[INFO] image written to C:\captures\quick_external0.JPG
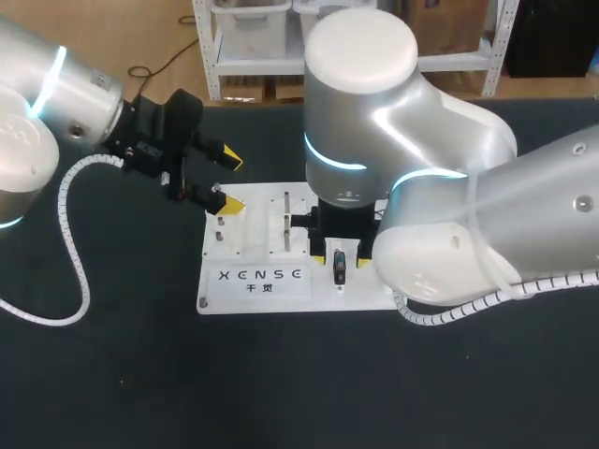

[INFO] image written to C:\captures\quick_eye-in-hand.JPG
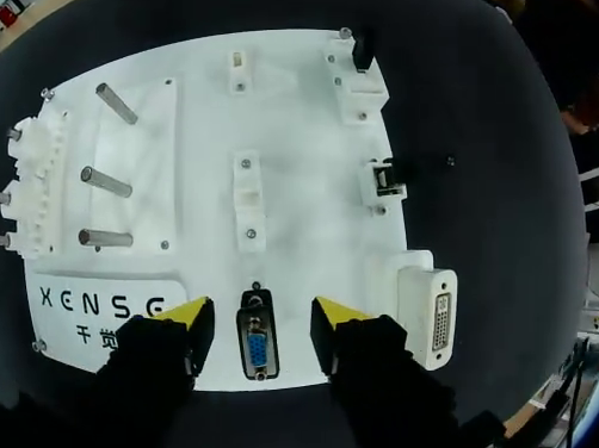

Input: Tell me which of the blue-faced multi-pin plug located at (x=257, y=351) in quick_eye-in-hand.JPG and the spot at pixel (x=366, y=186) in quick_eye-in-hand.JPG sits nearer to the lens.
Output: The blue-faced multi-pin plug located at (x=257, y=351) in quick_eye-in-hand.JPG
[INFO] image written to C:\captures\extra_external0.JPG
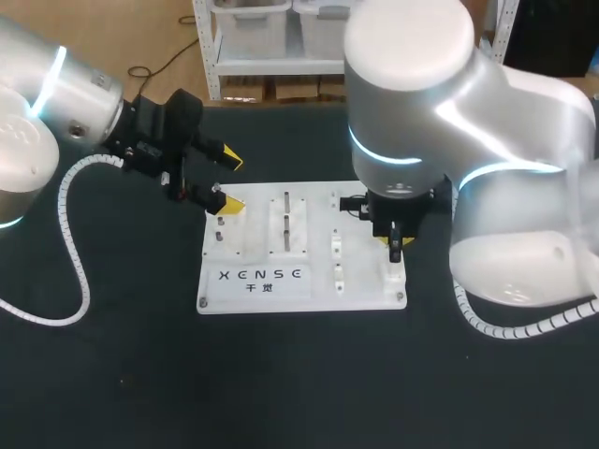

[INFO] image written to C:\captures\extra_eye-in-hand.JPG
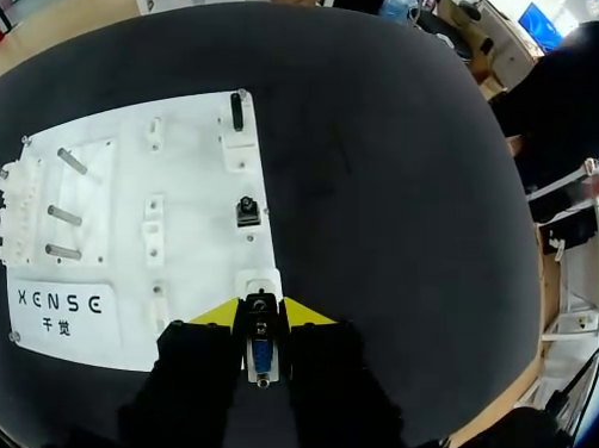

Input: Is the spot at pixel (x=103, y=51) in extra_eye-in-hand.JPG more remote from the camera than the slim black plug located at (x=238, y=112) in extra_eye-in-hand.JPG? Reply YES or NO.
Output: YES
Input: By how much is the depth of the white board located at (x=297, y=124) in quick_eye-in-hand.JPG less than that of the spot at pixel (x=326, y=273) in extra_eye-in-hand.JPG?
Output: 5.6 centimeters
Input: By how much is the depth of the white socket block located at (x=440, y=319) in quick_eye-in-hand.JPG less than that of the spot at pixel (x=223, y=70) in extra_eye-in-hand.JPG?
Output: 14.7 centimeters
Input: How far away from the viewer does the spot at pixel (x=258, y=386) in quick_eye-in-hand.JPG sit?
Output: 13.1 centimeters
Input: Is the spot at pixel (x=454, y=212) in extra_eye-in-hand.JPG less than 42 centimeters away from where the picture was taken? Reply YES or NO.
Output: YES
